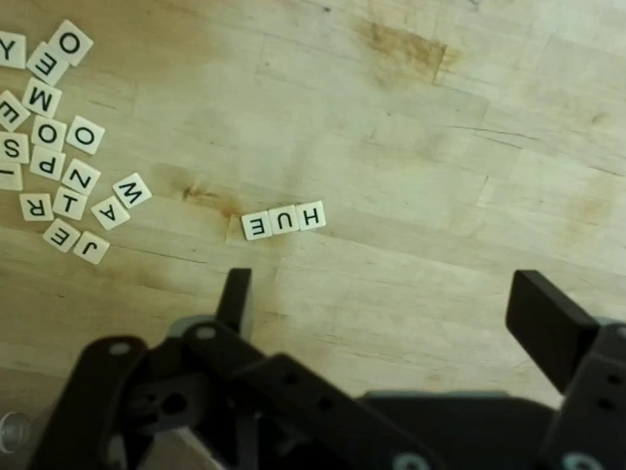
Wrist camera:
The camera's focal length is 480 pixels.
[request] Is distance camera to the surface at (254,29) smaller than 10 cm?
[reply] no
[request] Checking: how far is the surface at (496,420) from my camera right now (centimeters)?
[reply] ~9 cm
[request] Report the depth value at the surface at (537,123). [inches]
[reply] ~13 in
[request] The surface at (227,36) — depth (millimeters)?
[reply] ~283 mm
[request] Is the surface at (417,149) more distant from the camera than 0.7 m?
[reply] no
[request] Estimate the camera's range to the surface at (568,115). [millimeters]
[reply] ~326 mm
